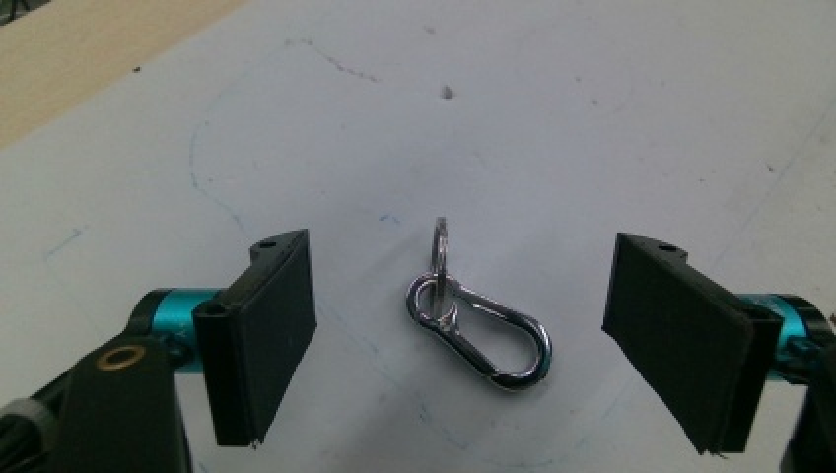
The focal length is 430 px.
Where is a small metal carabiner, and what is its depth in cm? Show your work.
Pixel: (436, 320)
Endpoints: (429, 270), (533, 383)
Span in the image = sqrt((533 - 429)^2 + (383 - 270)^2) = 154 px
Physical span ≈ 4.7 cm
Depth = focal length * physical span / span in the image = 430 * 4.7 / 154 = 13.1 cm
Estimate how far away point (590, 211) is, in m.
0.155
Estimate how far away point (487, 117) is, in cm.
16.8
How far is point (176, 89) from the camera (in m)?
0.167
